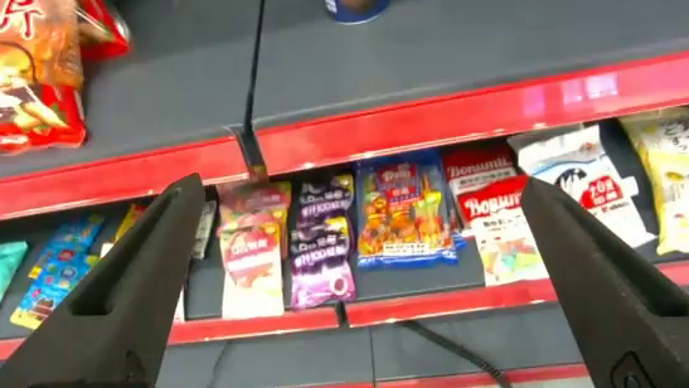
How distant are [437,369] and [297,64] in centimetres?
80.3

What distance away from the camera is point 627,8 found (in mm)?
340

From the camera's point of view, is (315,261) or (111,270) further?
(315,261)

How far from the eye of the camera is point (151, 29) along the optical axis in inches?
19.20

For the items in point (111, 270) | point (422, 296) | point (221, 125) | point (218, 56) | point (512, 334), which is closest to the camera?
point (111, 270)

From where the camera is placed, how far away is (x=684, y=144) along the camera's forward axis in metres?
0.697

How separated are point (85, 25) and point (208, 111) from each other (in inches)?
9.21

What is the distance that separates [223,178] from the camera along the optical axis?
0.366 metres

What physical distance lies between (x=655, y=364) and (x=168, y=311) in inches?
3.93

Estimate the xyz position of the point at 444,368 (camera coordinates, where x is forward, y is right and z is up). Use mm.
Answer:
(934, 226, -401)

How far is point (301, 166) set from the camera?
1.156 feet

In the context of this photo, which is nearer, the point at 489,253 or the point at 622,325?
the point at 622,325

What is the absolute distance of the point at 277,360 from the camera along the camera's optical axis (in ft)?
3.285

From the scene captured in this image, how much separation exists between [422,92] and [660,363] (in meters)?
0.275

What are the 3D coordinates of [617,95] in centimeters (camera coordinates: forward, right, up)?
(31.9, 20.7, 7.5)

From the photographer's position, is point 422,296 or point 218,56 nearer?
point 218,56

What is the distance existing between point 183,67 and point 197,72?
0.076 ft

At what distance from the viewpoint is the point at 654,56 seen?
308 mm

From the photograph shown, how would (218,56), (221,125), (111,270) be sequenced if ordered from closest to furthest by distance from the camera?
1. (111,270)
2. (221,125)
3. (218,56)

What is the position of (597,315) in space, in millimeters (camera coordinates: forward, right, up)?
(91, 56, -27)

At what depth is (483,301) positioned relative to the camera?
2.135 ft

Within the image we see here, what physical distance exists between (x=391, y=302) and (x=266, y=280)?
0.699ft

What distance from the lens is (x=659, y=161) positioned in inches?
26.95
